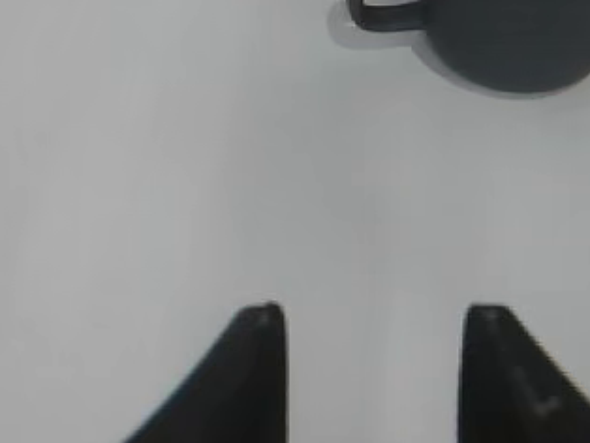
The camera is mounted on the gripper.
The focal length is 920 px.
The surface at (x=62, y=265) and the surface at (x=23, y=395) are 5.0 centimeters apart.
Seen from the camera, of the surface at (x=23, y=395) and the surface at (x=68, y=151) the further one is the surface at (x=68, y=151).
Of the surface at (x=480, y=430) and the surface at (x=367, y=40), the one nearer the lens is the surface at (x=480, y=430).
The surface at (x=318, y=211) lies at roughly 35.6 centimeters from the camera.
